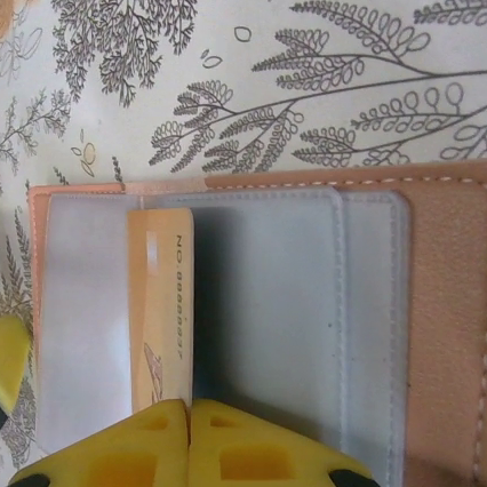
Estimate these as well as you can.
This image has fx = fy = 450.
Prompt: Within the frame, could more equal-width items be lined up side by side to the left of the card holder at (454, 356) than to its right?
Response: yes

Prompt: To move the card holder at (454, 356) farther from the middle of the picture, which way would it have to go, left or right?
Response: right

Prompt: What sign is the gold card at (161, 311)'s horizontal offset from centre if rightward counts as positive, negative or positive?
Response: negative

